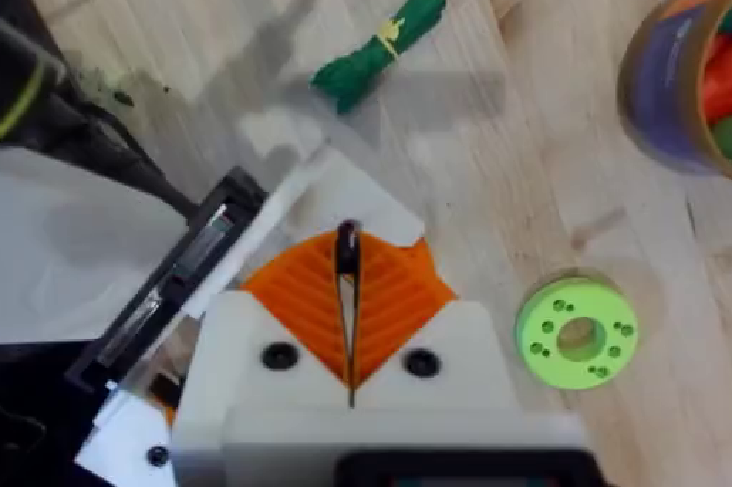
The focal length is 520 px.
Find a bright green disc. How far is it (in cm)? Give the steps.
Pixel: (576, 365)
Endpoints: (525, 359), (630, 306)
Apparent span = sqrt((630 - 525)^2 + (359 - 306)^2) = 118 px
True span ≈ 8.7 cm
Distance from the camera = focal length * true span / apparent span = 520 * 8.7 / 118 = 38.3 cm
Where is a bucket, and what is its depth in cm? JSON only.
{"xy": [664, 61], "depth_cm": 30.7}
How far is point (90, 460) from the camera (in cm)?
22.3
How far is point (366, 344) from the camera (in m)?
0.127
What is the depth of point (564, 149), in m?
0.380
